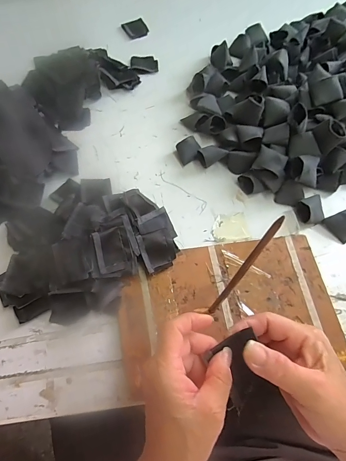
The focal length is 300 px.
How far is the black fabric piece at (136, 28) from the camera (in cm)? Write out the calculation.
Edge pixels: (125, 33), (147, 25)
True size ≈ 5.0 cm
Size in the image = √((147 - 125)² + (33 - 25)²) = 23 px
Distance from the camera = focal length · true size / size in the image = 300 · 5.0 / 23 = 65.2 cm
